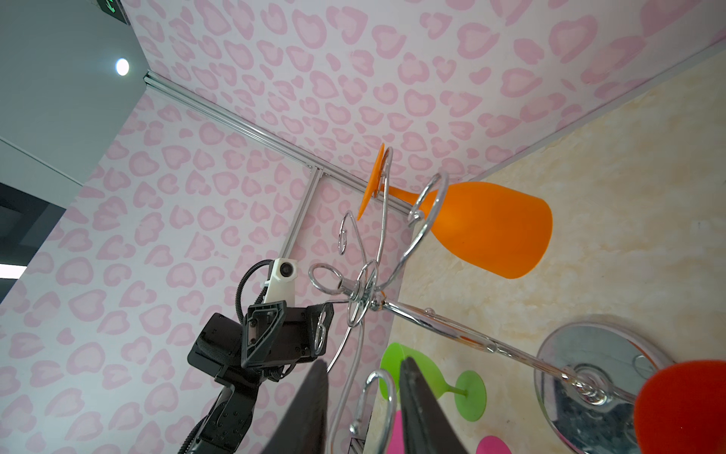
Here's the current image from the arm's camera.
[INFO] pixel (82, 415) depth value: 23.2 inches
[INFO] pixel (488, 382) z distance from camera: 17.0 inches
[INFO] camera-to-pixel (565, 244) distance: 15.7 inches
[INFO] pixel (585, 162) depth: 16.5 inches
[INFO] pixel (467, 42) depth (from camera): 17.0 inches
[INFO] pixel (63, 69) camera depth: 61.5 inches
